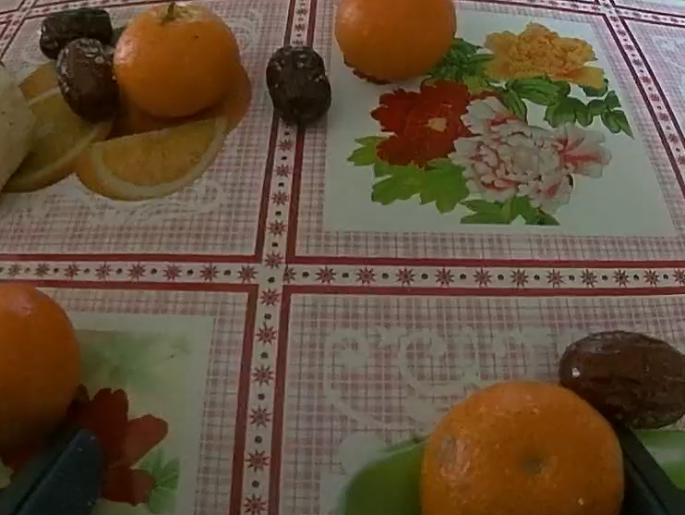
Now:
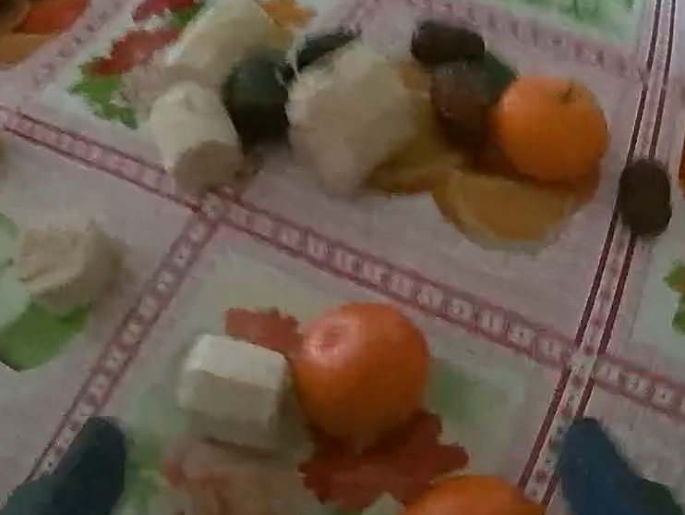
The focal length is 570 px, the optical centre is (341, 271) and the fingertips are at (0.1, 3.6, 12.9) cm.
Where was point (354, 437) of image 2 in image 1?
[35, 442]
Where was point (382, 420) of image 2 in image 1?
[49, 411]
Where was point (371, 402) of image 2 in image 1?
[12, 390]
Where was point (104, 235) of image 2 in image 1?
out of view
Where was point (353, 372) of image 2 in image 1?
out of view
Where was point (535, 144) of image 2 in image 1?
[153, 78]
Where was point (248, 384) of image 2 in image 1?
out of view
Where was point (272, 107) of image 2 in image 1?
out of view
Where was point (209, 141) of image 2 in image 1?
out of view
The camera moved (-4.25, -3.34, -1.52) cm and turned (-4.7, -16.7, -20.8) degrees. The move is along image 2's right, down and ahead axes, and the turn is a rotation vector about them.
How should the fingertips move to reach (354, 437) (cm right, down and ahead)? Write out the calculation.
In image 1: (35, 442)
Lens distortion: too large to triangulate
Depth ≈ 12.7 cm
Right of the camera = (x - centre x) × depth / focal length = (354 - 341) × 12.7 / 570 = 0.3 cm
Down from the camera = (y - centre y) × depth / focal length = (437 - 271) × 12.7 / 570 = 3.7 cm
From the fingertips = (right, down, depth) - fingertips = (0.3, 3.7, 12.7) - (0.1, 3.6, 12.9) = (0.2, 0.1, -0.2) cm
Between the fingers? yes
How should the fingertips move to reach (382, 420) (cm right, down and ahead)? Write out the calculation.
In image 1: (49, 411)
Lens distortion: too large to triangulate
Depth ≈ 12.4 cm
Right of the camera = (x - centre x) × depth / focal length = (382 - 341) × 12.4 / 570 = 0.9 cm
Down from the camera = (y - centre y) × depth / focal length = (420 - 271) × 12.4 / 570 = 3.2 cm
From the fingertips = (right, down, depth) - fingertips = (0.9, 3.2, 12.4) - (0.1, 3.6, 12.9) = (0.8, -0.4, -0.5) cm
Between the fingers? yes
